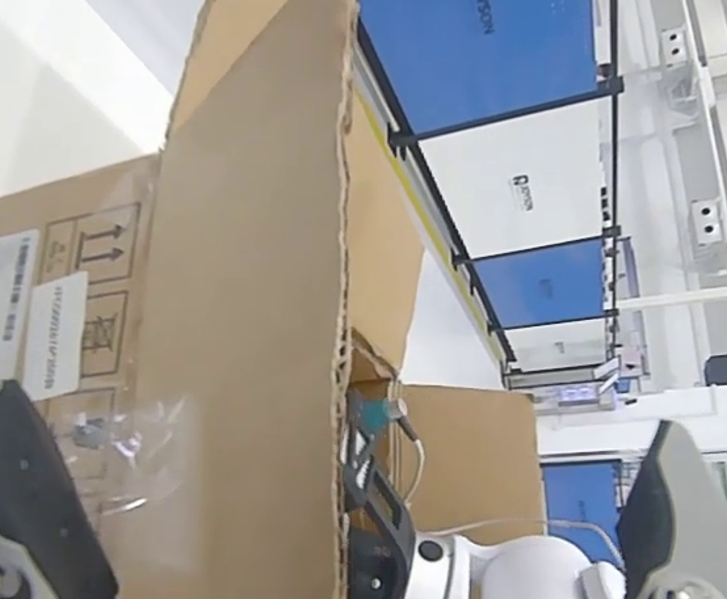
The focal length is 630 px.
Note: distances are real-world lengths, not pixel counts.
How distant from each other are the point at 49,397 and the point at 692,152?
767.9 centimetres

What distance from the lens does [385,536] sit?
0.985ft

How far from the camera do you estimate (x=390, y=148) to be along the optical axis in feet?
11.426

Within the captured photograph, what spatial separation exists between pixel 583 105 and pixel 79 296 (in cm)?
330.0

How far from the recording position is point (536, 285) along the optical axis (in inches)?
189.80

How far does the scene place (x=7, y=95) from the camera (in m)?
0.389

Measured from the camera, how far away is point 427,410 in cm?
51.8

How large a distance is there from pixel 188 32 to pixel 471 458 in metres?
1.678

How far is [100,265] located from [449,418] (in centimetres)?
33.9

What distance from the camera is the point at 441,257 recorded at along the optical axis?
4303 mm

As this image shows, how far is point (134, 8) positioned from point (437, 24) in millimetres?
1557

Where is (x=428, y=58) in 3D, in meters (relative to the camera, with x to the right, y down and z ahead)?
(0.286, -1.063, 2.973)

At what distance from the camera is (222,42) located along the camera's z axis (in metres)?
0.289

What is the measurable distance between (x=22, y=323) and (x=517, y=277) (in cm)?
468.8

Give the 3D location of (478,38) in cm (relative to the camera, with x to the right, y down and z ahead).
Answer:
(48.6, -110.4, 286.4)

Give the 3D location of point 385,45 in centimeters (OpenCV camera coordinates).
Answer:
(9.1, -110.0, 291.9)

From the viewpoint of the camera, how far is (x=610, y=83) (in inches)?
120.72

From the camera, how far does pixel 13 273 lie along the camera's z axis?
26.4 cm
